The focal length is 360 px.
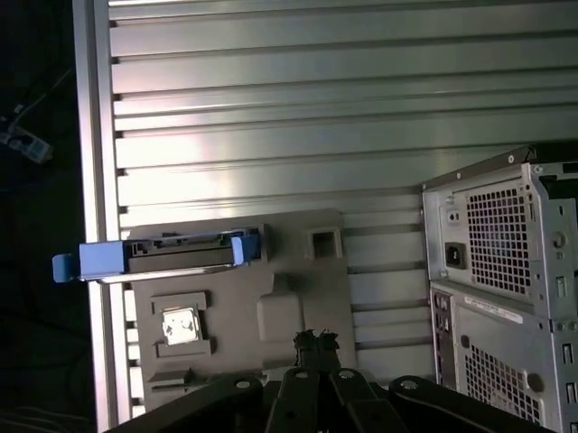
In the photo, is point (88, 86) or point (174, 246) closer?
point (174, 246)

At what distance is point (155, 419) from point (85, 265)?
5.99 inches

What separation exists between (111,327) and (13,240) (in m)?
1.064

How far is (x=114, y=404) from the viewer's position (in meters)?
0.364

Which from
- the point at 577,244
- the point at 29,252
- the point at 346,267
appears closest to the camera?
the point at 577,244

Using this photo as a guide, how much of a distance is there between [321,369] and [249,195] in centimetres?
26.3

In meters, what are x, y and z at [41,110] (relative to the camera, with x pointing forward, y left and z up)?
(1.182, 0.829, 0.370)

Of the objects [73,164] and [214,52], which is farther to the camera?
[73,164]

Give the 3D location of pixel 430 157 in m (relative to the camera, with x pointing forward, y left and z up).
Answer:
(0.377, -0.150, 0.067)

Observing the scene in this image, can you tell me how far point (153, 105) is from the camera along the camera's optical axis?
0.374 m

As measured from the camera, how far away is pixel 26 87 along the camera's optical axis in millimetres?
1184

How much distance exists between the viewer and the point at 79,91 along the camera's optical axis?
371 millimetres

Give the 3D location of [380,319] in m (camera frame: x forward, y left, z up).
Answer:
(0.371, -0.095, -0.103)

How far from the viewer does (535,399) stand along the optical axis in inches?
8.61

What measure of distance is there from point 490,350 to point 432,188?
152 millimetres

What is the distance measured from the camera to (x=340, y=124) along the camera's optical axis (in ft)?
1.234

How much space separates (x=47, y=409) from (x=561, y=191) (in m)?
1.487

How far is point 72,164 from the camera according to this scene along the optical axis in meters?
1.178

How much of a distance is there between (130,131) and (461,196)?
0.333 metres

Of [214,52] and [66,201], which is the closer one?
[214,52]

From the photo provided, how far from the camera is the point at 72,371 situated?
45.58 inches

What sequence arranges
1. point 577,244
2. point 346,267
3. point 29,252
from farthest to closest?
point 29,252 > point 346,267 > point 577,244

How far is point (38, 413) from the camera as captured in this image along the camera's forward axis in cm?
115.7
